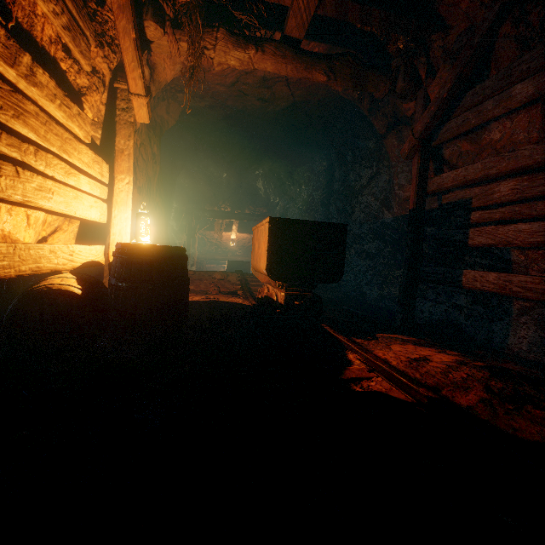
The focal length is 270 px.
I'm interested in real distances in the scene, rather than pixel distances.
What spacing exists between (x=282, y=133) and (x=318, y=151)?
218 centimetres

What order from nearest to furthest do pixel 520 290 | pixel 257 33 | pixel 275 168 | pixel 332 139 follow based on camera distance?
pixel 520 290 → pixel 257 33 → pixel 332 139 → pixel 275 168

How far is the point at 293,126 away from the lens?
741cm

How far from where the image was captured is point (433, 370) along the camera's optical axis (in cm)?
236

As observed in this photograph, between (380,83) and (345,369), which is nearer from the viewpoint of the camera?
(345,369)

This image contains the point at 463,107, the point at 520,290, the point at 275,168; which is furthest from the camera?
the point at 275,168

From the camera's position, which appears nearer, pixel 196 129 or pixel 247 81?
pixel 247 81

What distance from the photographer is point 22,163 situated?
237cm

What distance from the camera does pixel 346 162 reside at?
734 centimetres

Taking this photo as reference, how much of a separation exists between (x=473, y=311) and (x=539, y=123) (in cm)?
250

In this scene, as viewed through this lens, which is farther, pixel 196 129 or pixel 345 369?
pixel 196 129

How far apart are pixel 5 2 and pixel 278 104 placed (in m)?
5.22

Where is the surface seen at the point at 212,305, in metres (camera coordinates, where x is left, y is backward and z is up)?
(1.04, -4.70, -0.57)

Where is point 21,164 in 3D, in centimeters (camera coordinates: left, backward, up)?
(218, -237, 94)

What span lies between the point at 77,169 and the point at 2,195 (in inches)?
73.0

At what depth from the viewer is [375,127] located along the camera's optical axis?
5535 millimetres

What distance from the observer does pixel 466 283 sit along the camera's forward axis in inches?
135

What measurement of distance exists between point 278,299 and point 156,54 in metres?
4.23

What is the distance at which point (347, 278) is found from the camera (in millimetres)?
7367

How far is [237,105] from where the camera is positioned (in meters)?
6.59

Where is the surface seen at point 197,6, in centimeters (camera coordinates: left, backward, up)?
(90, -325, 318)

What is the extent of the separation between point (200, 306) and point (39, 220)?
93.5 inches

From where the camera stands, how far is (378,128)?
536 centimetres
